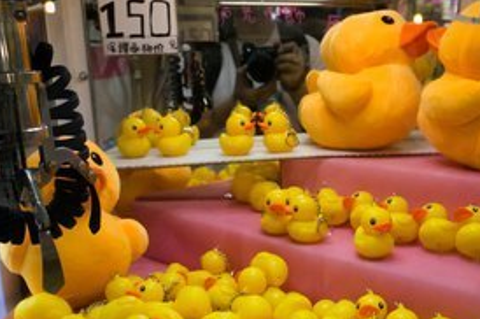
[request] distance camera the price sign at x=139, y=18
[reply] 84.7 centimeters from the camera.
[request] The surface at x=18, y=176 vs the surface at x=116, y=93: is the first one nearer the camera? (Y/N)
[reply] Y
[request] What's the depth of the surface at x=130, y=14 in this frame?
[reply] Somewhere near 84.7 centimeters.
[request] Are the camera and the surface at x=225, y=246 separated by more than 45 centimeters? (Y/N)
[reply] Y
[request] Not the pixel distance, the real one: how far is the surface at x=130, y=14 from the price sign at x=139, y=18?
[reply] My estimate is 1.2 centimeters.
